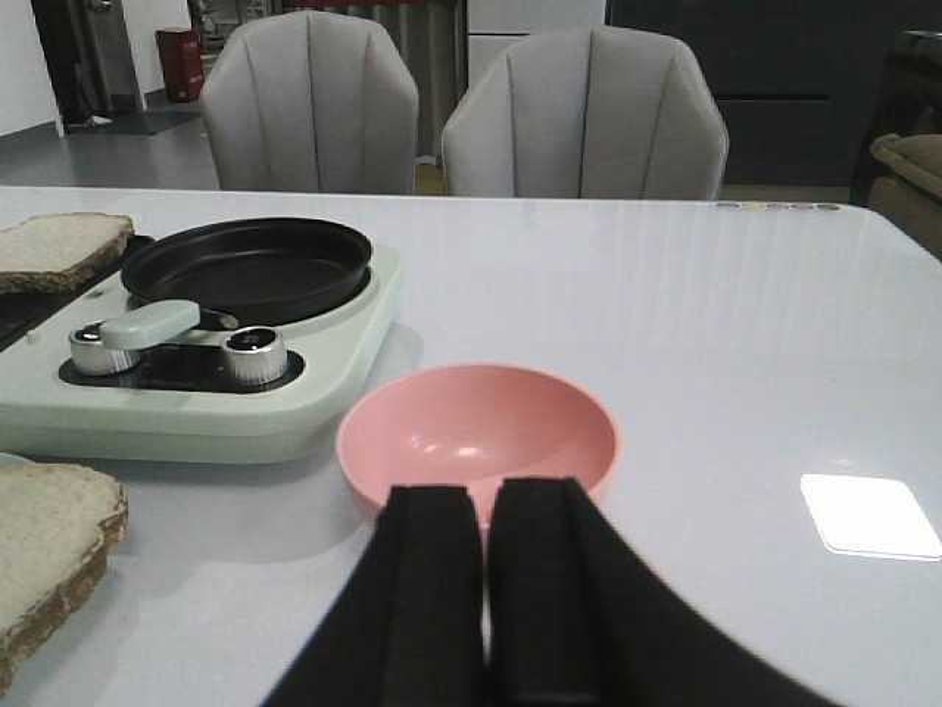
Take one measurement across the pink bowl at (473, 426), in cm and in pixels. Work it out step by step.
True size ≈ 13.0 cm
Edge pixels: (337, 447), (618, 447)
Apparent size = 618 - 337 = 281 px
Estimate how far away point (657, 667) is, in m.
0.07
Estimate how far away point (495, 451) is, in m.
0.39
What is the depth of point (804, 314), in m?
0.58
